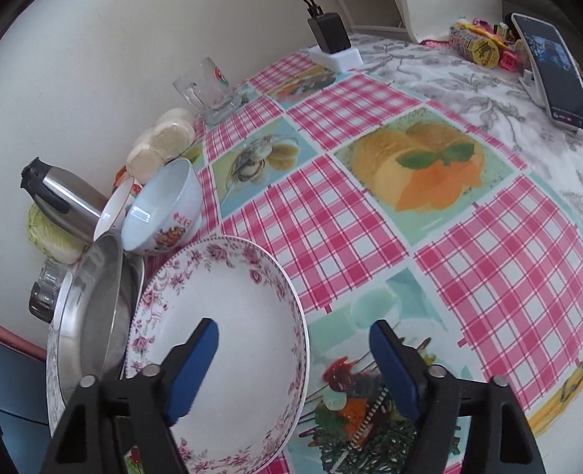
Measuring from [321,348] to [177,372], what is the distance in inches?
3.54

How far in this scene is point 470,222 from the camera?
0.126 metres

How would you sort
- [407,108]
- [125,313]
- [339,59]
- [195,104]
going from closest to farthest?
1. [125,313]
2. [407,108]
3. [339,59]
4. [195,104]

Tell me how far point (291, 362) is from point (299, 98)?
31.7 cm

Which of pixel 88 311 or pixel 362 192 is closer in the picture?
pixel 362 192

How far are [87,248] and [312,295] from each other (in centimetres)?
67.2

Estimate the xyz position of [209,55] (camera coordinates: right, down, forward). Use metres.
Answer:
(-0.197, -0.447, 0.443)

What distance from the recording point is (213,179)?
0.287 meters

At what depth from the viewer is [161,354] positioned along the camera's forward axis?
0.179 meters

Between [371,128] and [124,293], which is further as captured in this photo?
[371,128]

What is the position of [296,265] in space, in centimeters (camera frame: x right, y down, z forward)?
(0.4, 2.0, 17.2)

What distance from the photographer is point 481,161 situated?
0.140m

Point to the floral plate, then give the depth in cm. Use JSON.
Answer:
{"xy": [244, 357], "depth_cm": 14.6}

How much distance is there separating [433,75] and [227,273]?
0.330 metres

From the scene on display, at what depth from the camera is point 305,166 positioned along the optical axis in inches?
8.63

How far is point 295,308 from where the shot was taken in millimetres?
125

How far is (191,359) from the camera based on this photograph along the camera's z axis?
77 millimetres

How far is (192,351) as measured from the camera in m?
0.079
